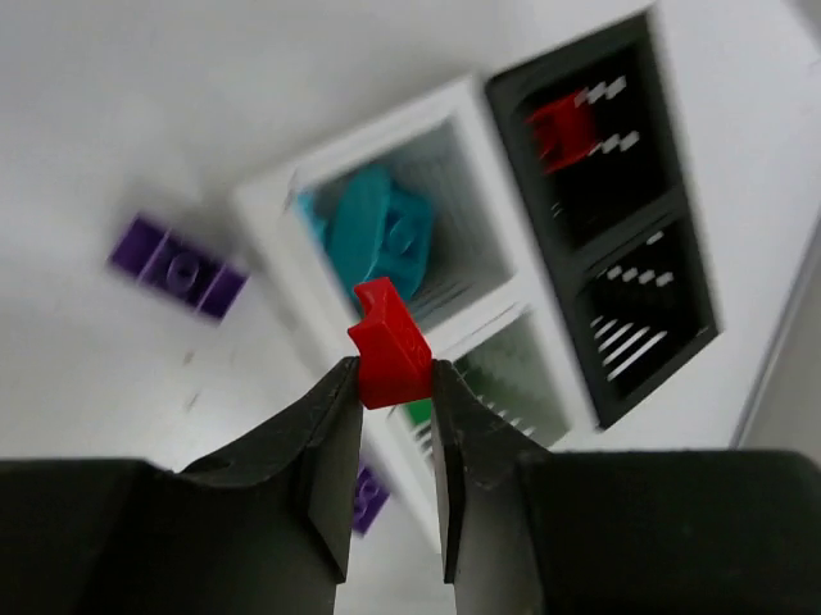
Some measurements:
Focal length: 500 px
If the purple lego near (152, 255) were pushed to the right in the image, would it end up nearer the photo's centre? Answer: yes
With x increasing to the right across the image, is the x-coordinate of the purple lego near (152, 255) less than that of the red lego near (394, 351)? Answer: yes
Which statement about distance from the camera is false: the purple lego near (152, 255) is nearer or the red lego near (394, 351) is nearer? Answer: the purple lego is nearer
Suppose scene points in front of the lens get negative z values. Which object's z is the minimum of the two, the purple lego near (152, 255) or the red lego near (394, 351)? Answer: the purple lego
